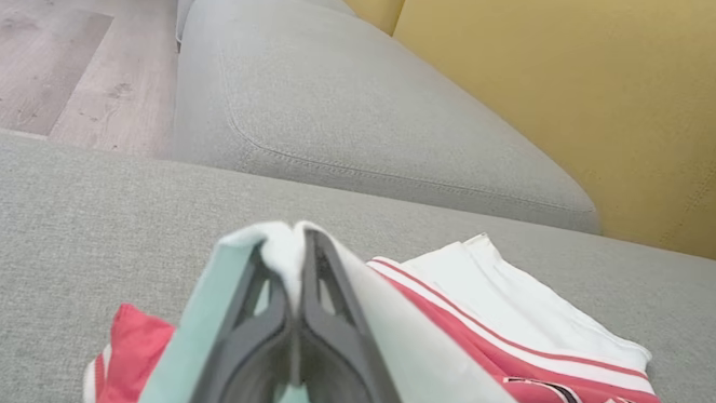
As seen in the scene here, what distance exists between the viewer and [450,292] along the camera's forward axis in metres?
0.319

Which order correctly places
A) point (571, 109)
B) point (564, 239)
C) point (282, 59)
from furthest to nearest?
point (571, 109)
point (282, 59)
point (564, 239)

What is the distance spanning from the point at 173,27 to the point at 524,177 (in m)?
1.925

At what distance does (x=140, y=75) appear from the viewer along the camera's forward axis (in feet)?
5.182

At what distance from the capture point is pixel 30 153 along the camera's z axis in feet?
1.095

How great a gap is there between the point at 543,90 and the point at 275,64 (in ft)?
1.637

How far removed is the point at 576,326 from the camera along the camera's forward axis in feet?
1.050

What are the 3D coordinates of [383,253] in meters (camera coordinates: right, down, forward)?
(0.016, 0.034, 0.350)

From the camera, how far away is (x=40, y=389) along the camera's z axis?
0.180 metres

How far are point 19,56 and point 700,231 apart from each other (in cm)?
161.9

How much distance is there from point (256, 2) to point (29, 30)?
0.947 metres

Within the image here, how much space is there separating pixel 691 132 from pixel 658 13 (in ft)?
0.668

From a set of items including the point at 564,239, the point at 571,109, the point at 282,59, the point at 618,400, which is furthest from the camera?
the point at 571,109

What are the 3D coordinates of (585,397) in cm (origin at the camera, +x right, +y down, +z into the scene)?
(10.1, 8.8, 24.7)

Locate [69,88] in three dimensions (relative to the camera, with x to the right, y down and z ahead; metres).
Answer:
(-0.769, -0.306, 1.331)

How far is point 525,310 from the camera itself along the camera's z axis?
0.325 meters

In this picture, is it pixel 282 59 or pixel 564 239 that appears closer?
pixel 564 239

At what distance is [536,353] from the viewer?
0.287 meters

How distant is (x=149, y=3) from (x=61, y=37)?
0.915 m

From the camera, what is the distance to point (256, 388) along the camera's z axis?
2.73 inches

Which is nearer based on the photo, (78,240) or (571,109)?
(78,240)

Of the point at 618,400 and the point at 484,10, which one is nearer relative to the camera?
the point at 618,400

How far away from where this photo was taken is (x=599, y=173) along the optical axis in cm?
84.2
